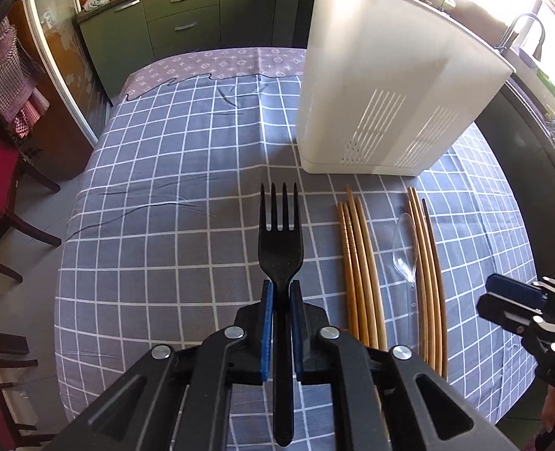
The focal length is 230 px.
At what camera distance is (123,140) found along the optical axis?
20.5 cm

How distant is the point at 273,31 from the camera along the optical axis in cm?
131.7

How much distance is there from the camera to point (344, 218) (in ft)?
0.592

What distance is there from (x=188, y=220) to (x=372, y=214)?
0.497 ft

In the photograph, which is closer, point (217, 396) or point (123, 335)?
point (217, 396)

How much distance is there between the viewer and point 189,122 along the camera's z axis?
21.6cm

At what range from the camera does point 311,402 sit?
12.7 cm

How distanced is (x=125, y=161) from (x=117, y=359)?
182mm

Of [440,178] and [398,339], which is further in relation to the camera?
[440,178]

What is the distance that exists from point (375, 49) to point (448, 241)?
0.614 feet

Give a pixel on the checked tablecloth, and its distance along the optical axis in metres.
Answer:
[161,210], 0.175 metres

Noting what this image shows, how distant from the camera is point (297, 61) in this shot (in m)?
0.281

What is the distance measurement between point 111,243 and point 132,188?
53 mm

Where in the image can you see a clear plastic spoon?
(405, 248)

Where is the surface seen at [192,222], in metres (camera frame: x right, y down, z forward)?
(-0.066, -0.002, 0.173)

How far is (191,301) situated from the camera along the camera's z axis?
0.492 feet

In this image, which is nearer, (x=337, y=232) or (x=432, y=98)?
(x=432, y=98)

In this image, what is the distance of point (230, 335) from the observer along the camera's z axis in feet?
0.241

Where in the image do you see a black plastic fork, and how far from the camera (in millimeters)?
[282, 240], 134 millimeters

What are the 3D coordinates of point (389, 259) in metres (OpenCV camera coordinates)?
(0.091, 0.027, 0.173)
